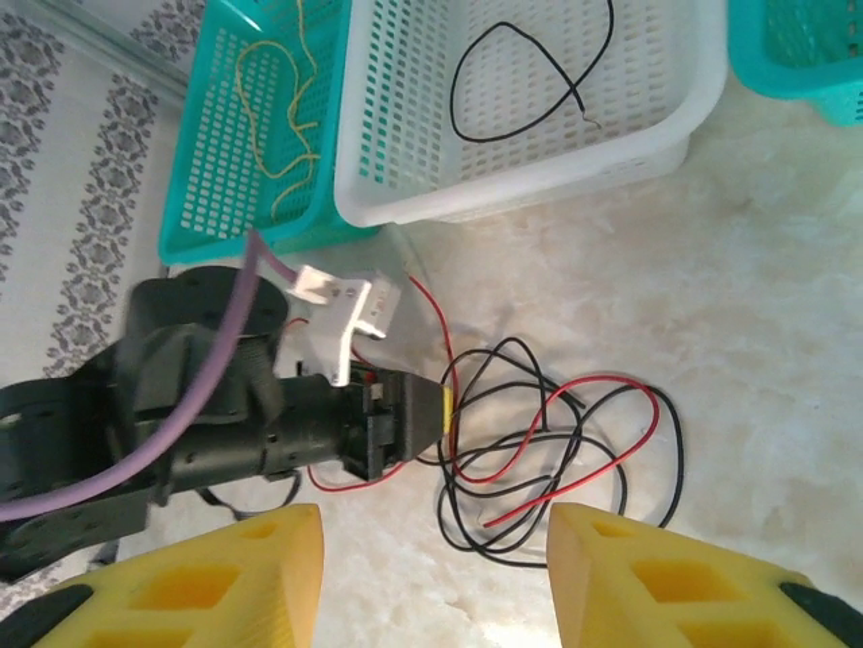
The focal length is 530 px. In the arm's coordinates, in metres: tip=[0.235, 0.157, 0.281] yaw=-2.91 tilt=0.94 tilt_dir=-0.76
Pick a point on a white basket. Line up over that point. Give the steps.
White basket: at (406, 169)
Spot straight below the gripper: (718, 499)
Error right in the image ≈ -0.185 m
Error up in the image ≈ 0.259 m
Image right, in the arm's axes = (cos(yaw), sin(yaw)) = (cos(-2.91), sin(-2.91)) = (-0.973, -0.230)
Image up, in the arm's axes = (-sin(yaw), cos(yaw)) = (0.230, -0.973)
Move = error right * image right + error up * image up = -0.185 * (-0.973, -0.230) + 0.259 * (0.230, -0.973) = (0.240, -0.209) m
Target = tip + move = (0.235, 0.157) + (0.240, -0.209) = (0.475, -0.052) m
Distance to move = sqrt(0.240^2 + (-0.209)^2) = 0.318 m
Lined up to begin with (within 0.02 m)? 0.318 >= 0.02, so no
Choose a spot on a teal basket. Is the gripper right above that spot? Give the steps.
Teal basket: at (792, 47)
Spot straight below the gripper: (718, 499)
Error right in the image ≈ 0.078 m
Error up in the image ≈ 0.226 m
Image right, in the arm's axes = (cos(yaw), sin(yaw)) = (cos(-2.91), sin(-2.91)) = (-0.973, -0.230)
Image up, in the arm's axes = (-sin(yaw), cos(yaw)) = (0.230, -0.973)
Move = error right * image right + error up * image up = 0.078 * (-0.973, -0.230) + 0.226 * (0.230, -0.973) = (-0.024, -0.238) m
Target = tip + move = (0.235, 0.157) + (-0.024, -0.238) = (0.211, -0.081) m
Distance to move = sqrt((-0.024)^2 + (-0.238)^2) = 0.239 m
Lined up (within 0.02 m)? 0.239 >= 0.02, so no
